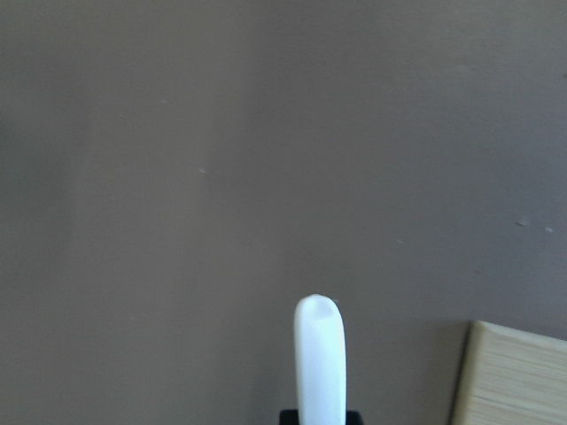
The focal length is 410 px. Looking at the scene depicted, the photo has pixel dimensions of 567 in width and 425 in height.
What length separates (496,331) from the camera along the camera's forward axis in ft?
0.780

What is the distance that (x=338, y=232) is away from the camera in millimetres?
270

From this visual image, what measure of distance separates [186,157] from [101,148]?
0.216 ft

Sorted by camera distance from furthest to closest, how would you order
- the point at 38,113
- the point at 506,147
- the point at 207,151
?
the point at 38,113 → the point at 207,151 → the point at 506,147

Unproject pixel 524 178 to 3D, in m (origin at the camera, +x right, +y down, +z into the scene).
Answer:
(0.147, -0.020, 0.252)

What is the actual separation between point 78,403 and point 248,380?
0.132m

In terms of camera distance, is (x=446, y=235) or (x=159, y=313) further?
(x=159, y=313)

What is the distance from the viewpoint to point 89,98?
30.2cm

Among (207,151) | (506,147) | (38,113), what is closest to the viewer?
(506,147)

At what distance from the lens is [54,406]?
0.304 metres

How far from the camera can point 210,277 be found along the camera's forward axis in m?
0.284

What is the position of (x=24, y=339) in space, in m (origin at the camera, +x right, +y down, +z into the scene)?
(-0.197, 0.097, 0.309)

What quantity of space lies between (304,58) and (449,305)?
186 millimetres

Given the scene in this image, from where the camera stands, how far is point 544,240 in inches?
9.81

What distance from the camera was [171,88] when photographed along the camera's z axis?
29.2cm

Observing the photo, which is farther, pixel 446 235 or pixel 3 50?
pixel 3 50

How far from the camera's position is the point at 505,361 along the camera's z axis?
0.772 ft

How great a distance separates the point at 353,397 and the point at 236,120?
0.200m

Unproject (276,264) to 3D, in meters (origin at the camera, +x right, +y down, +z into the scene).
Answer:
(-0.005, 0.036, 0.277)

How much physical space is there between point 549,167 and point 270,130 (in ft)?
0.578

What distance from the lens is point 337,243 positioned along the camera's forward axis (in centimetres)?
27.0

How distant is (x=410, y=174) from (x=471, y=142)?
4.2 cm

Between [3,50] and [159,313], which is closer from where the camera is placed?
[159,313]
